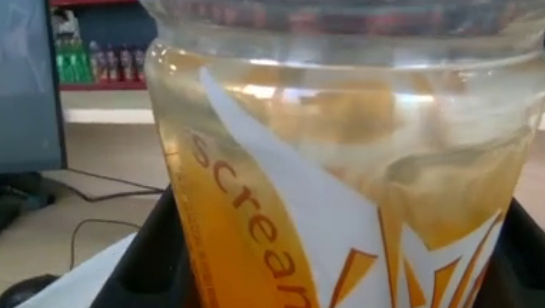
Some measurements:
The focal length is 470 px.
Query: Depth to the surface at (128,189), please.
Result: Approx. 77.0 cm
Query: Straight-line distance, the surface at (27,255) to the surface at (135,155)?
Result: Approx. 21.3 cm
Query: Give me the depth of the surface at (15,27).
Result: Approx. 57.9 cm
